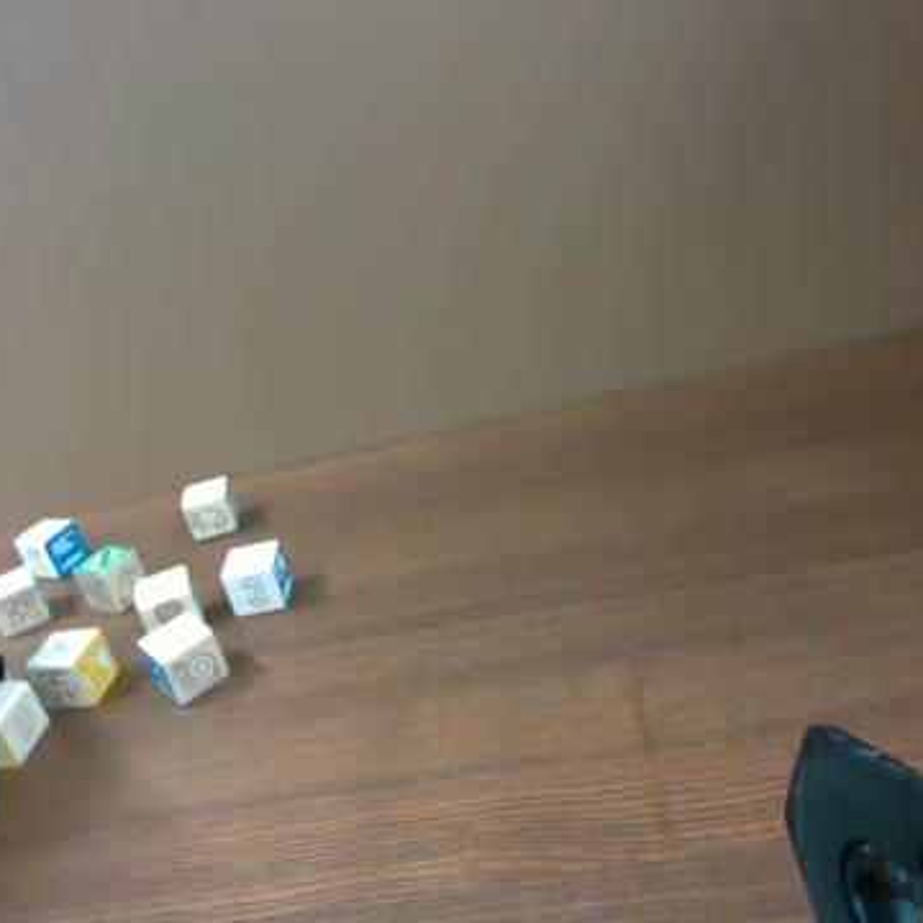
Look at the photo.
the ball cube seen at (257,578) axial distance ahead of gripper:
31.6 cm
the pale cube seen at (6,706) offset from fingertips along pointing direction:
23.8 cm
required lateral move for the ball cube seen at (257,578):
left
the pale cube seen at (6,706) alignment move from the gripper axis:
left: 18.5 cm, down: 20.1 cm
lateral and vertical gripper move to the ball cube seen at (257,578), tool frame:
left: 7.4 cm, down: 17.7 cm
